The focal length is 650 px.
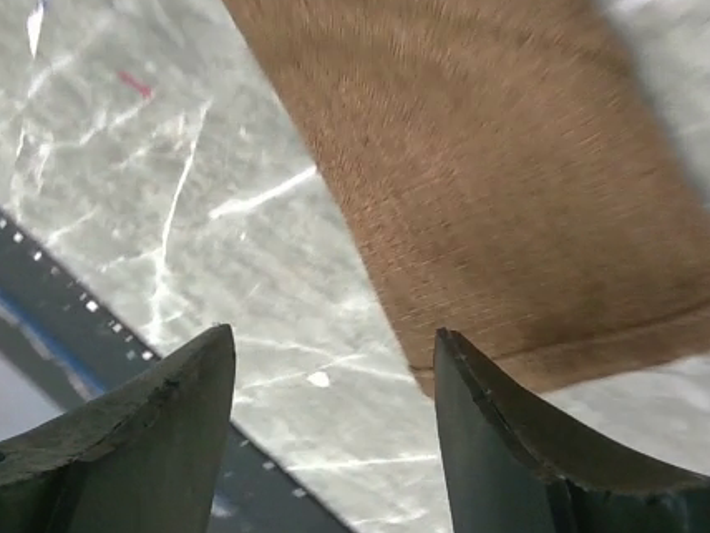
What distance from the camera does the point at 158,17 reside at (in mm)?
219

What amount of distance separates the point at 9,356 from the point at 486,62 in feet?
1.194

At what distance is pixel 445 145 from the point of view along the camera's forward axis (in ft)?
0.579

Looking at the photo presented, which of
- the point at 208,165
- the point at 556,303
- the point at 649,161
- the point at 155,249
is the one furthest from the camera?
the point at 155,249

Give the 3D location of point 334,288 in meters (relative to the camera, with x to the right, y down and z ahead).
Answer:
(-0.008, 0.008, 0.245)

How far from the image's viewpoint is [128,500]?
83mm

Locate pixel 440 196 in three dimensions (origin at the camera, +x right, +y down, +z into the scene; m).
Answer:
(0.024, -0.020, 0.185)

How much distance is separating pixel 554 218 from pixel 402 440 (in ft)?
0.442

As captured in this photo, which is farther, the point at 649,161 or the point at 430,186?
the point at 430,186

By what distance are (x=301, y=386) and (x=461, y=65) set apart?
16.6cm

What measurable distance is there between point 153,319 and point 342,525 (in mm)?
139

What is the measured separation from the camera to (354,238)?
207mm

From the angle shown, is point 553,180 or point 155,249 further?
point 155,249

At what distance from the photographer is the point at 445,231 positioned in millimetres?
189

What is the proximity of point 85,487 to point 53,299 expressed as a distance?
308 mm

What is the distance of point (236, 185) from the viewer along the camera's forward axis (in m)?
0.242

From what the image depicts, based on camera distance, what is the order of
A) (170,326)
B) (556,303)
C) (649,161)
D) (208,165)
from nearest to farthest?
1. (649,161)
2. (556,303)
3. (208,165)
4. (170,326)

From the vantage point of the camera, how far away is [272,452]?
1.062 feet

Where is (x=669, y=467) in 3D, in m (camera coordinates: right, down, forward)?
(0.036, 0.023, 0.075)

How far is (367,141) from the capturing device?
18.7 centimetres

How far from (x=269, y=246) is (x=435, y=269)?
78 millimetres

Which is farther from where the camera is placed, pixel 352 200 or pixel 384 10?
pixel 352 200

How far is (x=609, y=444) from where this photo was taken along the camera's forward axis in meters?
0.083
